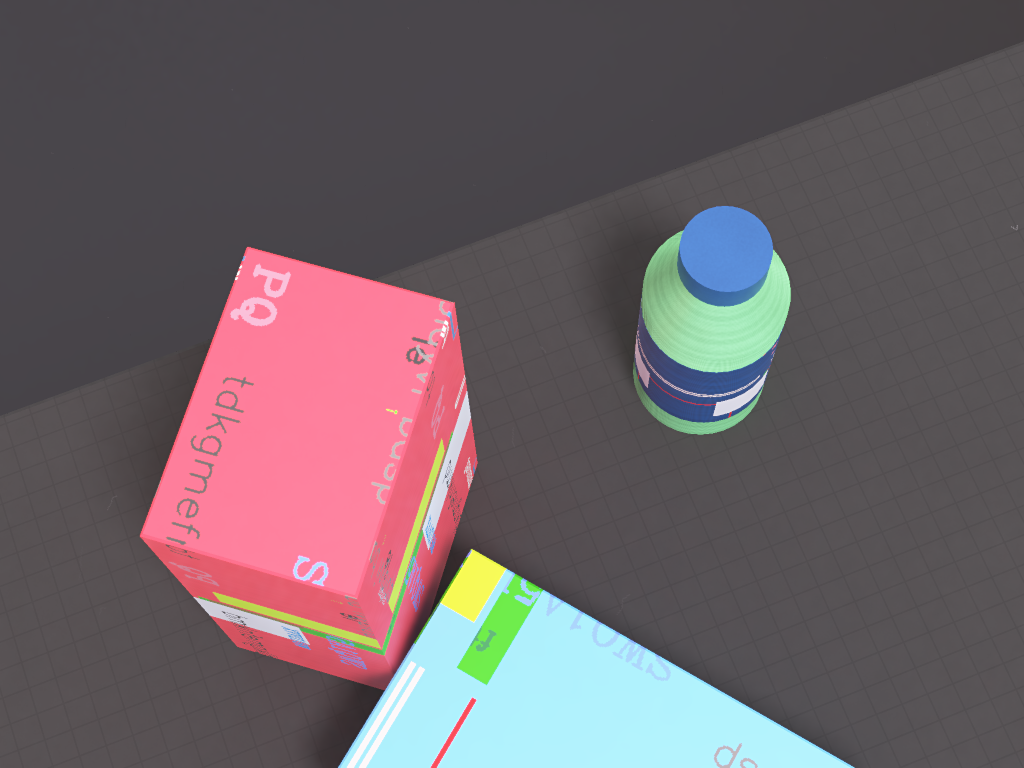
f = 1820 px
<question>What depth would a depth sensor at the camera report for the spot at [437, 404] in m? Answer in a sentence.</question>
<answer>Along the camera's viewing axis, the spot at [437, 404] is 0.553 m out.</answer>
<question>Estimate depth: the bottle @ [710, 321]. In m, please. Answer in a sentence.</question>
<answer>The camera depth at the bottle @ [710, 321] is 0.601 m.</answer>
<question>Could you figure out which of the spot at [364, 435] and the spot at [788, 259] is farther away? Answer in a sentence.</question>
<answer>As for the spot at [364, 435] and the spot at [788, 259], the farther away is the spot at [788, 259].</answer>
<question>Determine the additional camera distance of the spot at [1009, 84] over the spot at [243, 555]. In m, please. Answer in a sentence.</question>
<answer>Relative to the camera, the spot at [1009, 84] is deeper than the spot at [243, 555] by 0.228 m.</answer>
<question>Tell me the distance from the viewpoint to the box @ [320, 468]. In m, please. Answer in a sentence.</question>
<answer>The estimated depth of the box @ [320, 468] from the camera is 0.516 m.</answer>
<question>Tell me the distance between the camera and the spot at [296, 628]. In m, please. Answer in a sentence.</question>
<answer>The distance from the camera to the spot at [296, 628] is 0.586 m.</answer>
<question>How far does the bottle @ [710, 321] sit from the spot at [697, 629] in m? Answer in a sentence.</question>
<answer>Going straight from the spot at [697, 629] to the bottle @ [710, 321] covers 0.129 m.</answer>
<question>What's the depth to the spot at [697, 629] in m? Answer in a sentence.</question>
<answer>Looking through the camera, the spot at [697, 629] is about 0.668 m away.</answer>
